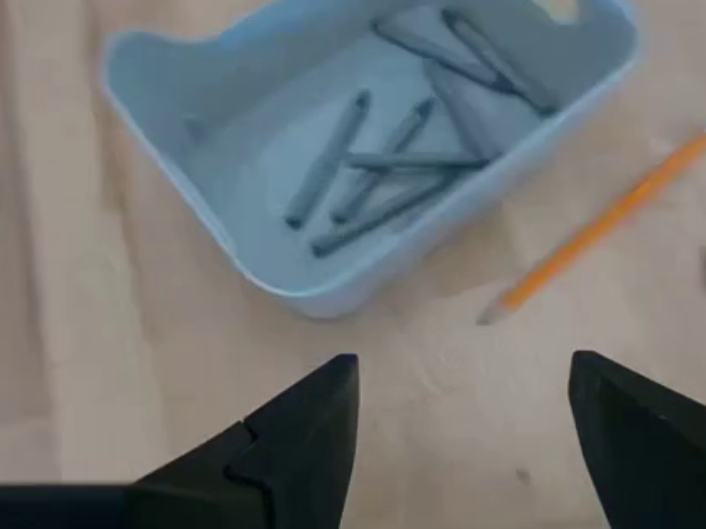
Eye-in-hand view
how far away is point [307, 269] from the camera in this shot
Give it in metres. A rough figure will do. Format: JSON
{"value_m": 0.27}

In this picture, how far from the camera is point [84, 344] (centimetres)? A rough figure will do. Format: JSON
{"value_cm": 27}

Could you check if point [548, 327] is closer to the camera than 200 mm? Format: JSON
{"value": false}

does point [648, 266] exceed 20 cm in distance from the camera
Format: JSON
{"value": true}

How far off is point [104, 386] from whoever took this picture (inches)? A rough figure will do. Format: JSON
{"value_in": 10}

